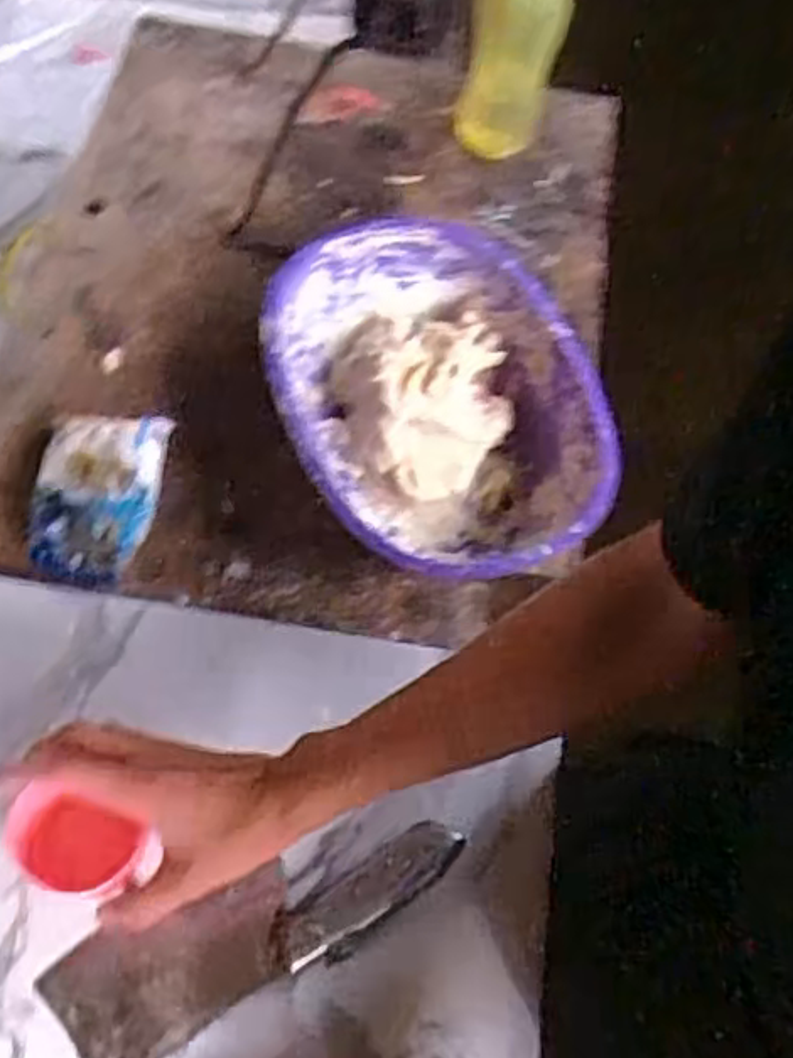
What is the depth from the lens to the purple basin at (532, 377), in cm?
77.2
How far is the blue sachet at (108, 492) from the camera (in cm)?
73.9
